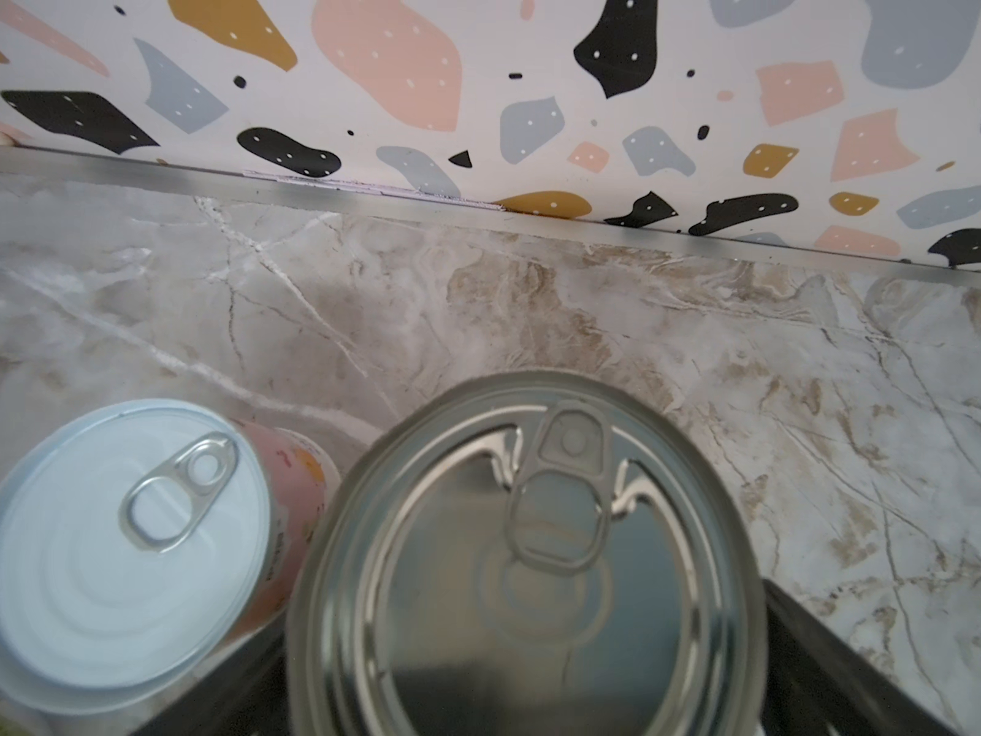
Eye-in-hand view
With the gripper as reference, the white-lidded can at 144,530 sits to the left.
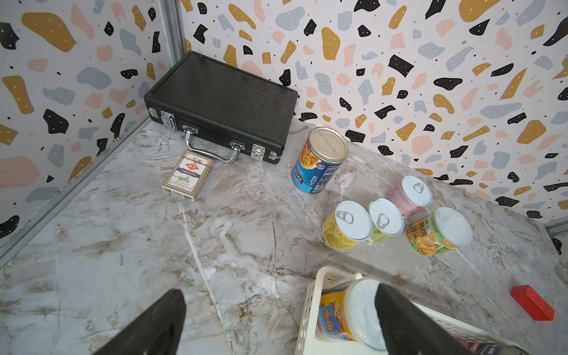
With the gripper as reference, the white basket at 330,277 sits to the right.
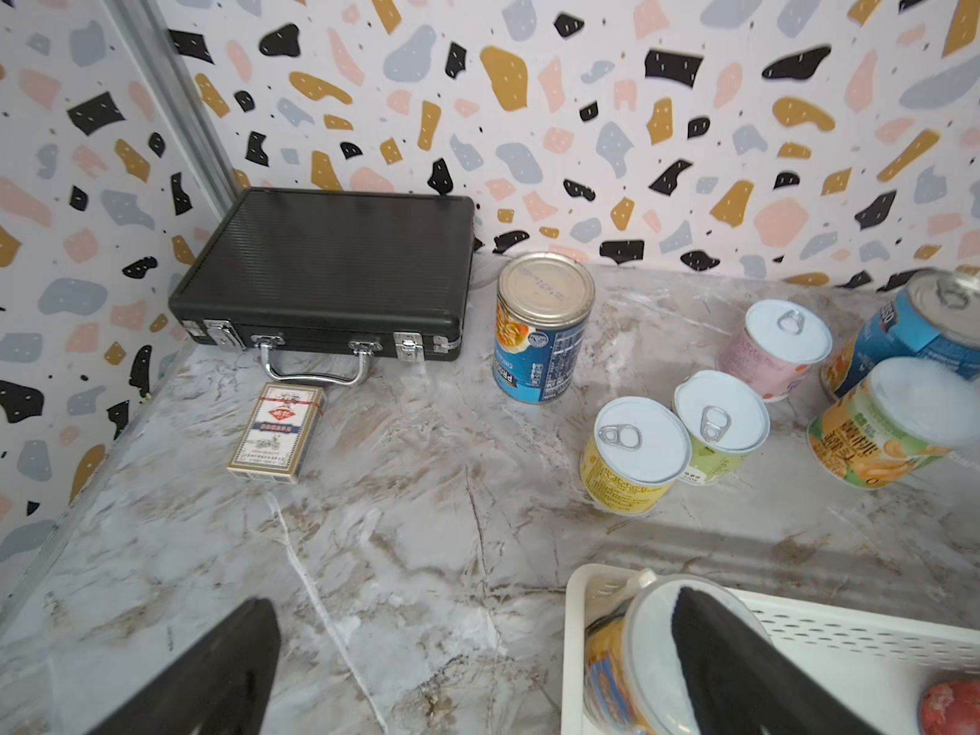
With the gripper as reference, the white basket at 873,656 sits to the right.
